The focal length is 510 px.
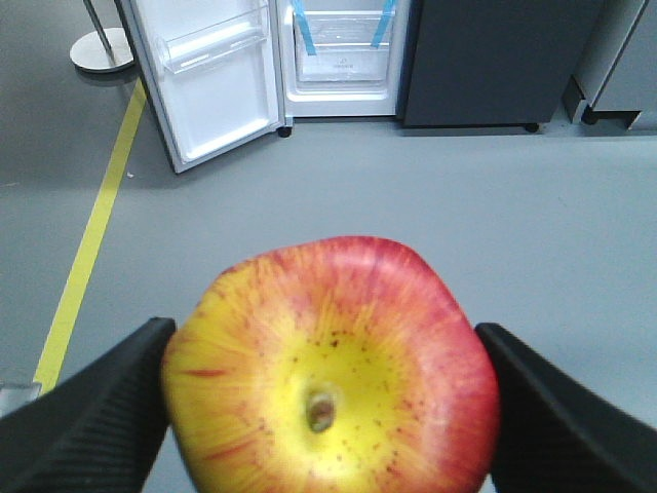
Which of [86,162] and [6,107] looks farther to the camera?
[6,107]

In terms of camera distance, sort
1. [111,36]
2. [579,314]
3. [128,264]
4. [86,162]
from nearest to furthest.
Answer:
[579,314] → [128,264] → [86,162] → [111,36]

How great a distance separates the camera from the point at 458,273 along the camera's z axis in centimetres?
131.9

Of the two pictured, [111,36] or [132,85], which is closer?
[132,85]

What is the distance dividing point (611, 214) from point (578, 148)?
0.274 meters

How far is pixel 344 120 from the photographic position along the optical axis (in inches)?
67.25

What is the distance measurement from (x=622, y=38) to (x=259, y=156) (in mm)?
1099

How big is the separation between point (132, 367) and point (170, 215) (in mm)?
1418

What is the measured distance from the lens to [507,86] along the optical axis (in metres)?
1.523

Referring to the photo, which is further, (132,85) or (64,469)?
(132,85)

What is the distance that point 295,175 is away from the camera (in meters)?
1.546

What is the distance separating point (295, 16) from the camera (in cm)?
145.3

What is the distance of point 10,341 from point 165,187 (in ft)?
1.857

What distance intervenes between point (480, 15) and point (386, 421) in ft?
4.733

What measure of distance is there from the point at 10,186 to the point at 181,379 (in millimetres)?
1709

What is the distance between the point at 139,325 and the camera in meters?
1.258

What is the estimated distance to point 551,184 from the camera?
1522 mm

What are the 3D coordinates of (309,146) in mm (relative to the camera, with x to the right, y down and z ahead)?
(-59, -271, 1628)

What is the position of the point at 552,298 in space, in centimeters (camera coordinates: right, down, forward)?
(56.2, 17.0, 127.3)

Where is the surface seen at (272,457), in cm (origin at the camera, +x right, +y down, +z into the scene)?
(-1.0, 4.0, 9.0)

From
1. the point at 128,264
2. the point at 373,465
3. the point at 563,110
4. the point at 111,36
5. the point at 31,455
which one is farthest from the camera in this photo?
the point at 111,36

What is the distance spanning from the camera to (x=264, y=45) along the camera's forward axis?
135.1cm

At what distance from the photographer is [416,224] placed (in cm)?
142.5
